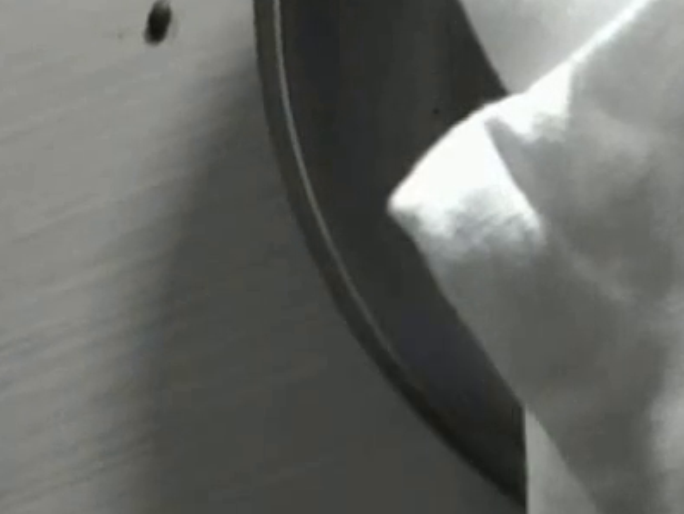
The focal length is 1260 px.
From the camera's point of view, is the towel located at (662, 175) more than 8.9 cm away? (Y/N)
Y
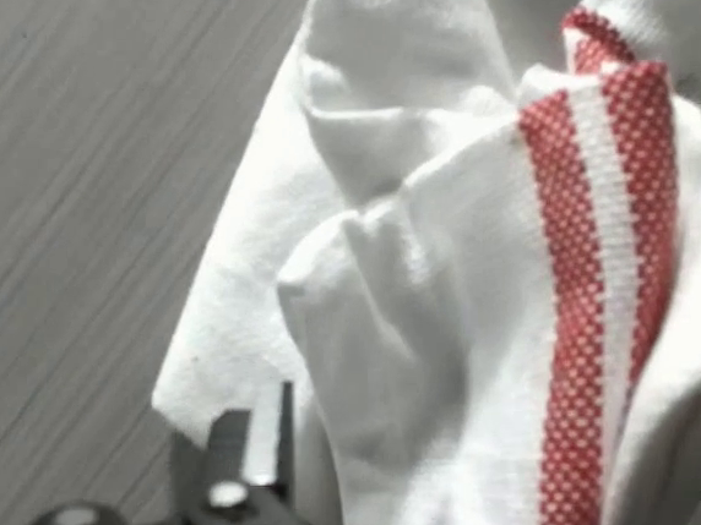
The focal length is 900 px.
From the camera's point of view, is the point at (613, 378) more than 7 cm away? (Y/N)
Y
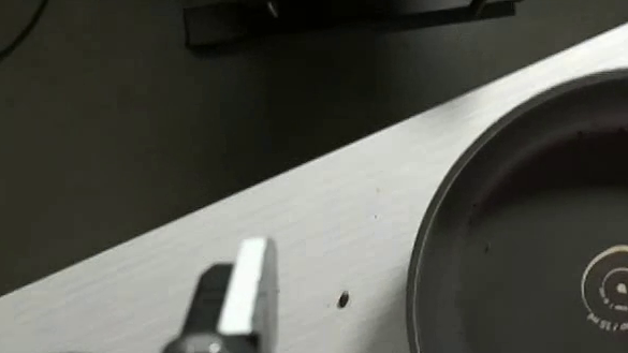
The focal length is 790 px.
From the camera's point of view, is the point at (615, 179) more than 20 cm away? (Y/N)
Y
